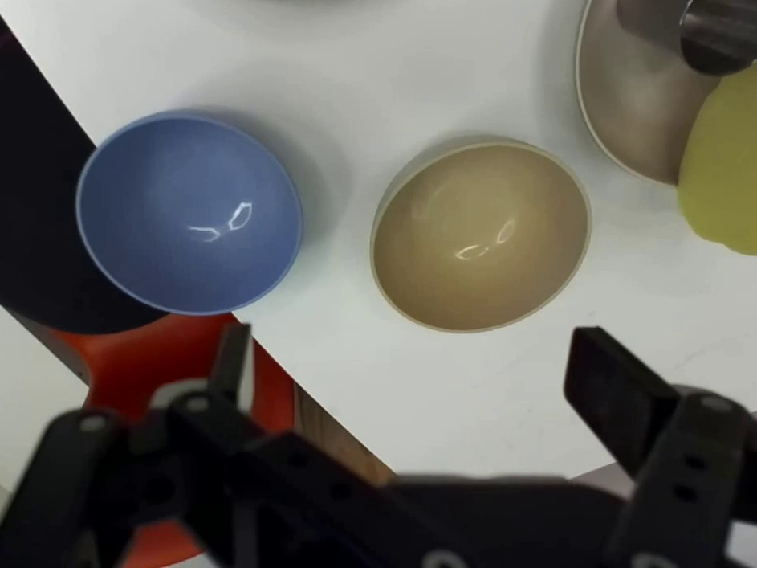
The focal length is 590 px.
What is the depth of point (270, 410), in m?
0.62
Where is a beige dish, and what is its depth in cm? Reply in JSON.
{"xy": [642, 106], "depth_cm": 42.3}
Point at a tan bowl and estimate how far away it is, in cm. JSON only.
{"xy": [480, 239], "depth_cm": 46.3}
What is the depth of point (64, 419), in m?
0.11
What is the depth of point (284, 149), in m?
0.45
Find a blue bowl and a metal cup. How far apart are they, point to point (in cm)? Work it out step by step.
Blue bowl: pixel (188, 214), depth: about 45.9 cm
Metal cup: pixel (737, 30), depth: about 31.8 cm
Gap across the image: about 33.5 cm
Depth gap = 45.9 - 31.8 = 14.1 cm
Distance = sqrt(gap across the image^2 + depth gap^2) = sqrt(33.5^2 + 14.1^2) = 36.3 cm
